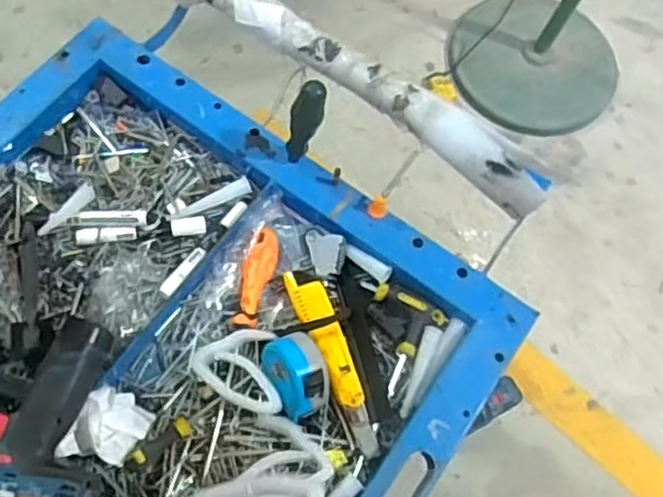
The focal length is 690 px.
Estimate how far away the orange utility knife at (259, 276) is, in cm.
69.3
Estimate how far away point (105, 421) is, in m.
0.609
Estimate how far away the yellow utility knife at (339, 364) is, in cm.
67.5
